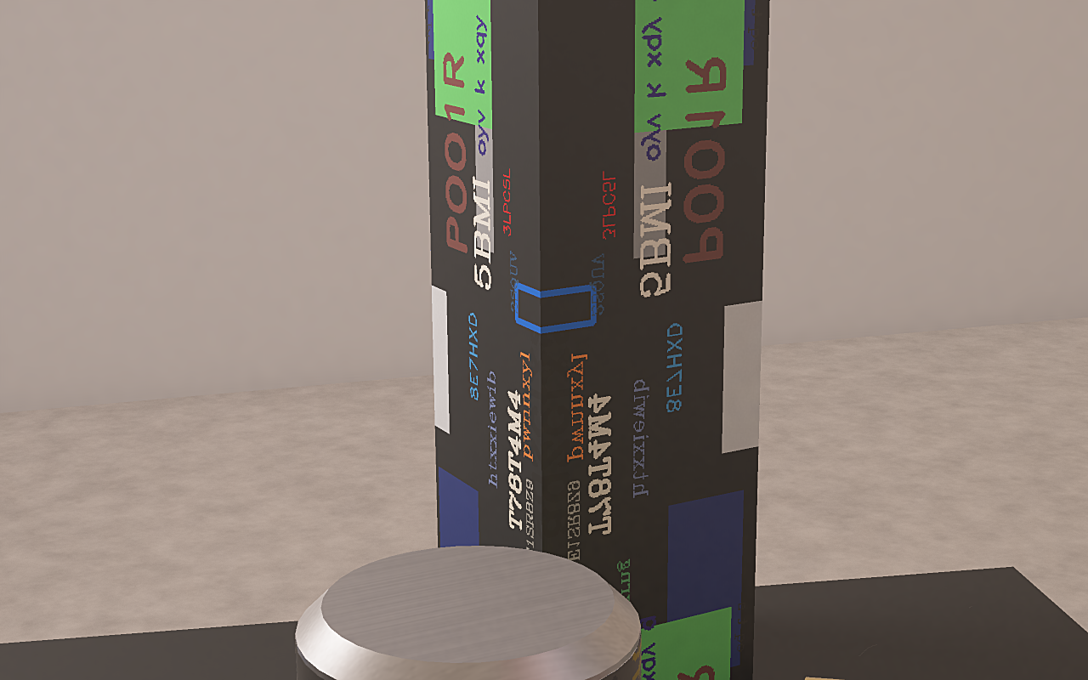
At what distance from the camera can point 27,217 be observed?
3020mm

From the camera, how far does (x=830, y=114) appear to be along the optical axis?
340.6 centimetres

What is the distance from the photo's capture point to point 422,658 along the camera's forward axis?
0.829 ft

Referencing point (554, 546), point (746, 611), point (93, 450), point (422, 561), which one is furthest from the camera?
point (93, 450)

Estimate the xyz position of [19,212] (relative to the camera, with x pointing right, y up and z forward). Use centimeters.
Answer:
(-89.0, 21.7, 301.4)

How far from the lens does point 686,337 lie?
49.9cm

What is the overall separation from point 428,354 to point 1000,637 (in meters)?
2.736

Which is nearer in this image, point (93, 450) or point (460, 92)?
point (460, 92)

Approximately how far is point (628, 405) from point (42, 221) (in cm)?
269.2

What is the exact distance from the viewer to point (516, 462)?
0.497 meters

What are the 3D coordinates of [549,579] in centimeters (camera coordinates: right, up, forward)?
(0.1, -3.8, 28.0)

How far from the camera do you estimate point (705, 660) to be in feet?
1.734

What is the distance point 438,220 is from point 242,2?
2.618m

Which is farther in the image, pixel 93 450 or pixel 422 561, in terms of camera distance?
pixel 93 450

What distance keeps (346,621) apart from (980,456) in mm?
2661

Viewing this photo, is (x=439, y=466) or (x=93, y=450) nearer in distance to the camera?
(x=439, y=466)

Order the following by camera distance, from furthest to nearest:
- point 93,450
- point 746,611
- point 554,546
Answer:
point 93,450 → point 746,611 → point 554,546

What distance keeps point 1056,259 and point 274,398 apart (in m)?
1.621

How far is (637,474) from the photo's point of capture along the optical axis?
1.643ft

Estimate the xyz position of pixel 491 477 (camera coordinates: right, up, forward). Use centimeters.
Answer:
(-1.5, -4.0, 51.2)

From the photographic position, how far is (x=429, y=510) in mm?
2604

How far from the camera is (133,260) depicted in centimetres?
308.9
